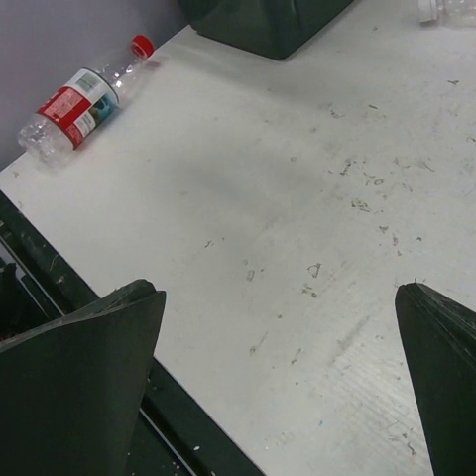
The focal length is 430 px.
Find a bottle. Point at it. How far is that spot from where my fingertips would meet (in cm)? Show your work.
Where the fingertips would meet: pixel (277, 290), depth ≈ 14.9 cm
Bottle: pixel (98, 91), depth ≈ 56.3 cm
Ahead = object depth − fingertip depth = 56.3 − 14.9 = 41.4 cm
Right of the fingertips ≈ -24.4 cm
Down from the fingertips ≈ -21.0 cm
Total distance = √(ahead² + right² + down²) = √(41.4² + (-24.4)² + (-21.0)²) = 52.4 cm
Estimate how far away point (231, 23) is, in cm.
58.0
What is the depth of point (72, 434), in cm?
8.8
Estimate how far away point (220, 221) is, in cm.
44.1
